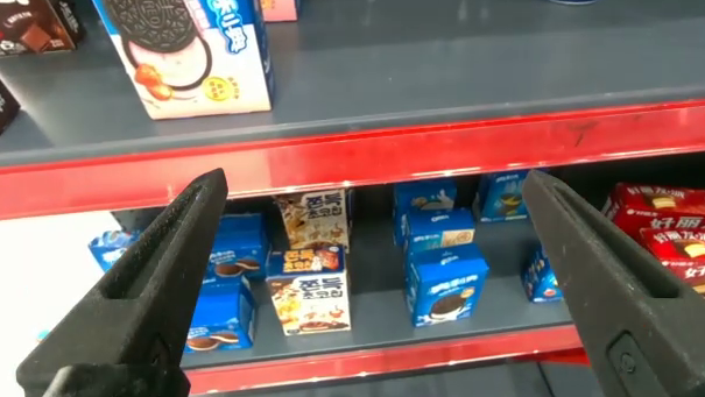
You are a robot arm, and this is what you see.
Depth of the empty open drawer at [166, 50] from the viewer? No empty open drawer in view, so I can't say.
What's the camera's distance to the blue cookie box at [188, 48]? Roughly 21.5 centimeters.
